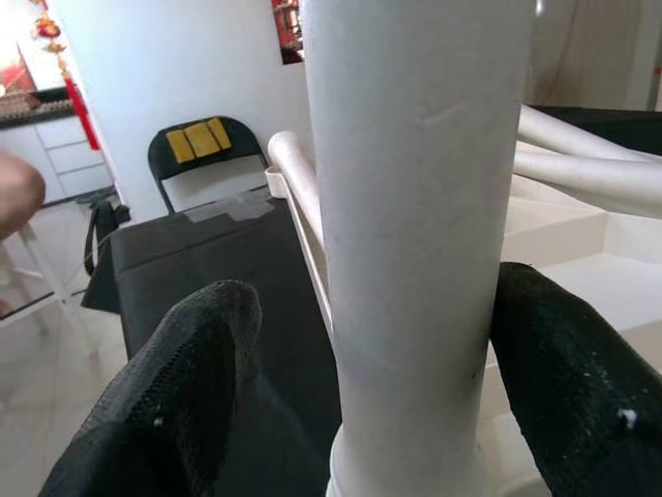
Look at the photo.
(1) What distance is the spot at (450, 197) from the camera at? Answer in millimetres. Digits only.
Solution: 66
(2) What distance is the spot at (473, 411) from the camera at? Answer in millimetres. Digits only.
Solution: 92
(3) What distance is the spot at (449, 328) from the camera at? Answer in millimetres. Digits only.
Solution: 77
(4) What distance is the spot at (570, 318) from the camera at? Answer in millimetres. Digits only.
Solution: 69
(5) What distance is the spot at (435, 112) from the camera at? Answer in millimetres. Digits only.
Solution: 60
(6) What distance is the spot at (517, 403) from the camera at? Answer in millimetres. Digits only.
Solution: 78
